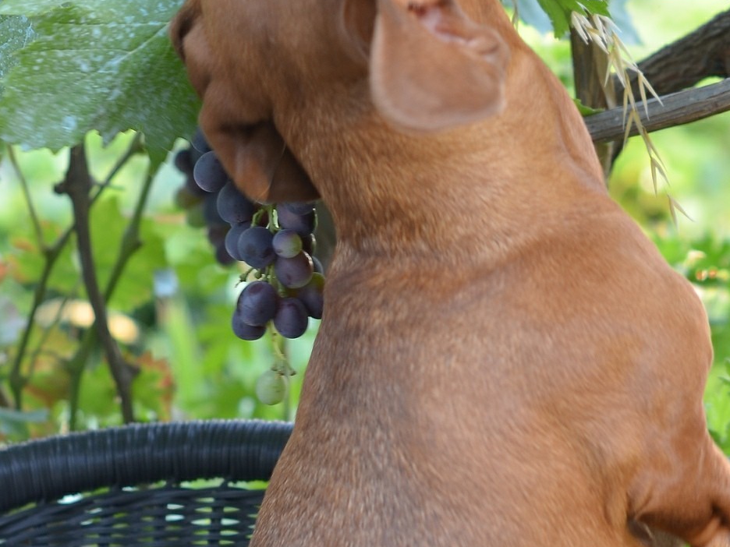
1. Report the depth value at the bunch of grapes located at column 259, row 252. (Unit: cm) Reply in plain English.
About 84.5 cm.
